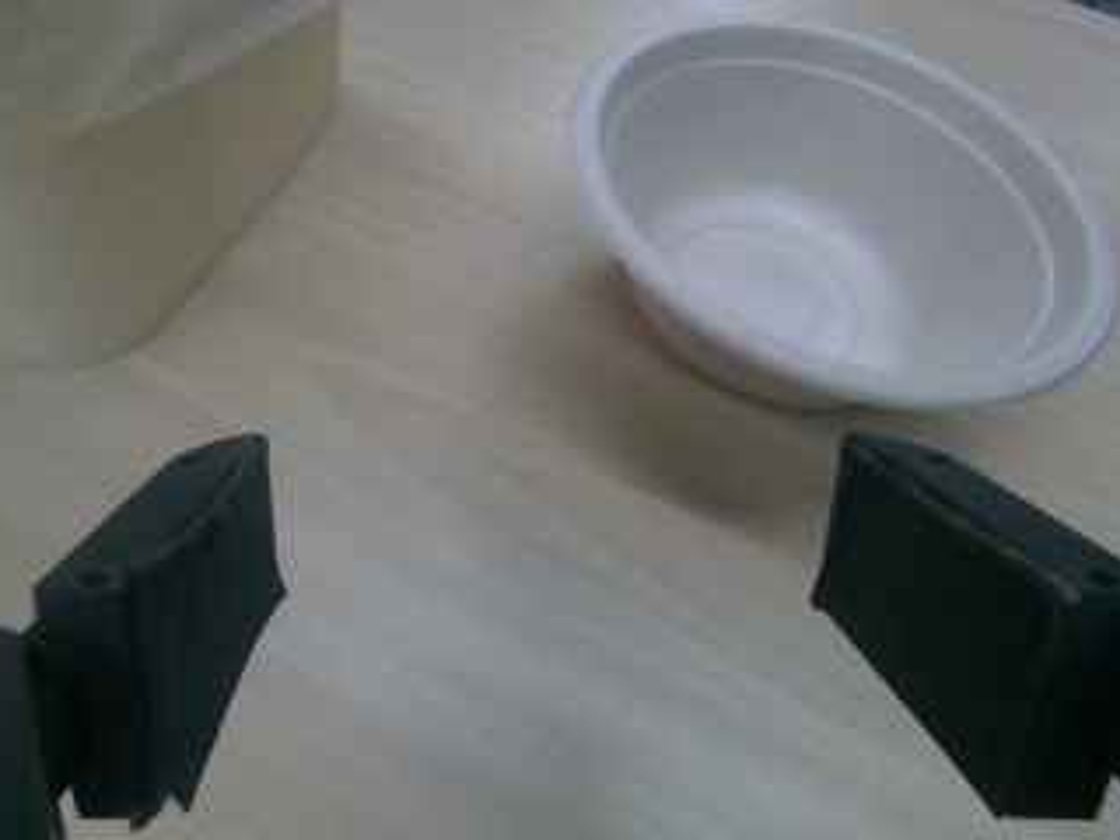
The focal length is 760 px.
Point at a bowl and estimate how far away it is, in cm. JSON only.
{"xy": [859, 211], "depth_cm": 23.6}
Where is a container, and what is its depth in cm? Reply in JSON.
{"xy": [15, 159], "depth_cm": 13.0}
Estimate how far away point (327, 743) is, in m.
0.146
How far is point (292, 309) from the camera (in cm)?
19.8
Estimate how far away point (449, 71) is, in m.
0.257
